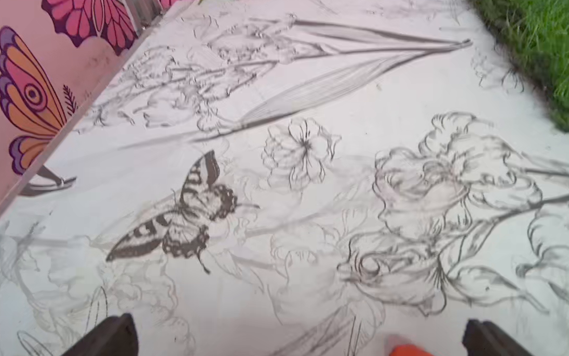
- depth at point (316, 39): 323 mm
- closer one (point (10, 140), point (57, 240)): point (57, 240)
- distance point (232, 173) to point (316, 39): 163 mm
- estimated 3D distance, point (462, 0) to point (99, 288): 370 mm
- estimated depth of point (232, 173): 236 mm
- point (462, 0) depth (from camera): 320 mm
